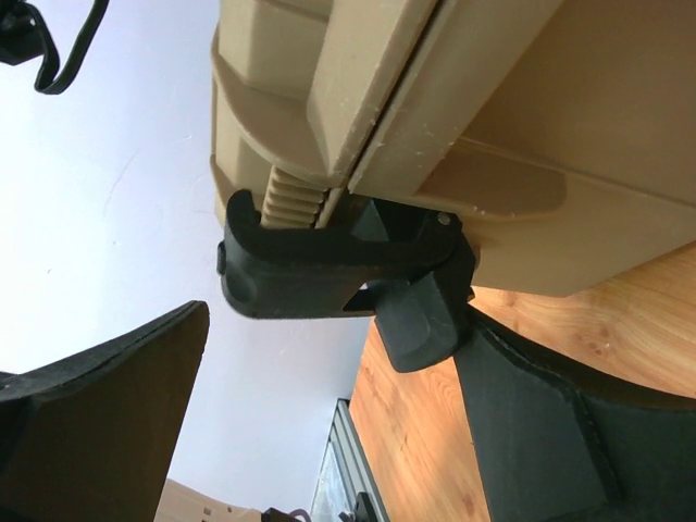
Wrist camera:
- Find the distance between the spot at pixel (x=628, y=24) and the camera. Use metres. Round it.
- The camera is 0.10 metres from the spot at pixel (x=628, y=24).
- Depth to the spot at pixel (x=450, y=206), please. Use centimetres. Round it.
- Looks like 12 centimetres.
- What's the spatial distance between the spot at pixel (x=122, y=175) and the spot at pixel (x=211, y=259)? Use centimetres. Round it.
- Roughly 17 centimetres.
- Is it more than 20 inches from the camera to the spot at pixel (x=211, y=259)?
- Yes.
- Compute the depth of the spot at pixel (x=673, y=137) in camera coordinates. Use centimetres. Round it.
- I'd estimate 14 centimetres.
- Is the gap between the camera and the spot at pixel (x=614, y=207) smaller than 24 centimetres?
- Yes.
